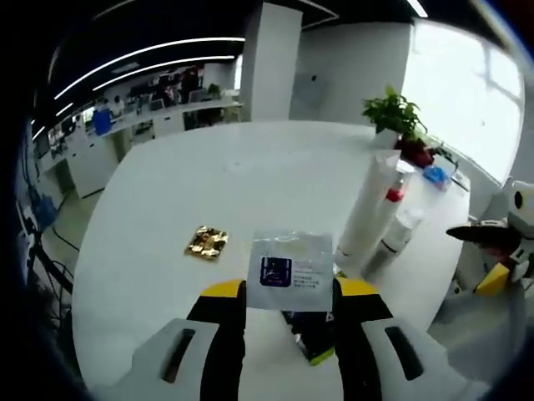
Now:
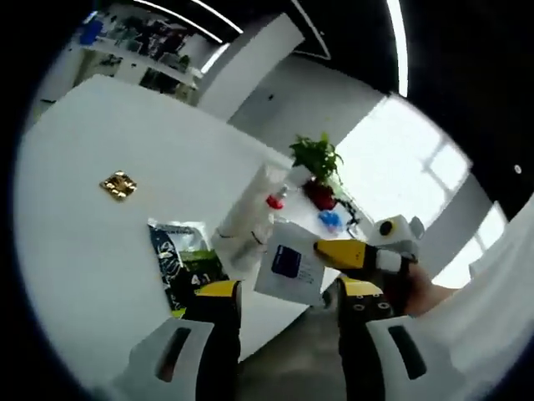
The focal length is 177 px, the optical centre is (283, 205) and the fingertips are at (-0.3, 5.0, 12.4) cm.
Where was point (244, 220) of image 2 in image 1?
[369, 230]
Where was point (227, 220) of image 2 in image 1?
[348, 236]
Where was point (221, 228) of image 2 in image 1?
[343, 245]
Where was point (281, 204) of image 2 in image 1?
[402, 193]
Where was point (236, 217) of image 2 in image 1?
[359, 231]
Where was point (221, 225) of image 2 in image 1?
[342, 242]
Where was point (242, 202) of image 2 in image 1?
[361, 211]
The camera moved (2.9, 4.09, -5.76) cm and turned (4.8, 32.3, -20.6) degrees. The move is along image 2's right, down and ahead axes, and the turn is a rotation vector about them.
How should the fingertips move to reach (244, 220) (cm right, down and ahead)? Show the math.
Match in image 1: (369, 230)
Lens distortion: too large to triangulate
Depth ≈ 28.8 cm
Right of the camera = (x - centre x) * depth / focal length = (244 - 283) * 28.8 / 177 = -6.3 cm
Down from the camera = (y - centre y) * depth / focal length = (220 - 205) * 28.8 / 177 = 2.4 cm
From the fingertips = (right, down, depth) - fingertips = (-6.3, 2.4, 28.8) - (-0.3, 5.0, 12.4) = (-6.0, -2.6, 16.4) cm
Between the fingers? no
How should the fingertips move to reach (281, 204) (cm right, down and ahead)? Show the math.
Match in image 1: (402, 193)
Lens distortion: too large to triangulate
Depth ≈ 32.0 cm
Right of the camera = (x - centre x) * depth / focal length = (281 - 283) * 32.0 / 177 = -0.4 cm
Down from the camera = (y - centre y) * depth / focal length = (204 - 205) * 32.0 / 177 = -0.2 cm
From the fingertips = (right, down, depth) - fingertips = (-0.4, -0.2, 32.0) - (-0.3, 5.0, 12.4) = (-0.1, -5.2, 19.6) cm
Between the fingers? no
